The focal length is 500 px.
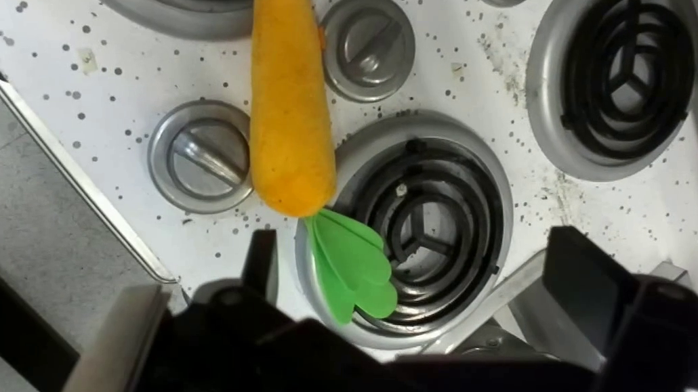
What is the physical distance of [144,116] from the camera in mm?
217

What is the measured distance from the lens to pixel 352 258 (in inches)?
9.84

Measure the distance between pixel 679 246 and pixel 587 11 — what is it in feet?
0.698

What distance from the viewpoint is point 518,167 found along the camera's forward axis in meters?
0.316

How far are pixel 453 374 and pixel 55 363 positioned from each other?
2.818ft

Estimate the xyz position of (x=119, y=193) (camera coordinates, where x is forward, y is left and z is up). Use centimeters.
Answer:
(22.1, 10.4, 0.1)

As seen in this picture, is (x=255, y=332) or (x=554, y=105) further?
(x=554, y=105)

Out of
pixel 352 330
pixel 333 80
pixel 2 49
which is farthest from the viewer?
pixel 352 330

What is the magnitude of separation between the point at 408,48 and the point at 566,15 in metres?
0.101

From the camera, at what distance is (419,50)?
267mm

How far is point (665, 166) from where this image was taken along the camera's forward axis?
369 millimetres

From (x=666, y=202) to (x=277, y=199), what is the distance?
1.019 feet

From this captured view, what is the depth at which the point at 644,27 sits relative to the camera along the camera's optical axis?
31.1cm

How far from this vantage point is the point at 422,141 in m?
0.268

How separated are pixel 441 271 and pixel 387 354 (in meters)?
0.061

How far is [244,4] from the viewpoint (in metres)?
0.218

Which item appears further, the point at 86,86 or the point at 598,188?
the point at 598,188

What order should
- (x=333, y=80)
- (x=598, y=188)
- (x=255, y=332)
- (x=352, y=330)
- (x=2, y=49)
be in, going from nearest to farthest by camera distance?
(x=255, y=332) → (x=2, y=49) → (x=333, y=80) → (x=352, y=330) → (x=598, y=188)

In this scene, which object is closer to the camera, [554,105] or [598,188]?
[554,105]

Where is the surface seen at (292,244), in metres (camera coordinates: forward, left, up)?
(0.262, 0.030, -0.026)

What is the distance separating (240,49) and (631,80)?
248mm

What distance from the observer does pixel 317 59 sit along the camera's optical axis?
20.8 cm

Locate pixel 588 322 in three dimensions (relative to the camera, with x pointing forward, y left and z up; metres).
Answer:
(0.139, -0.065, -0.035)
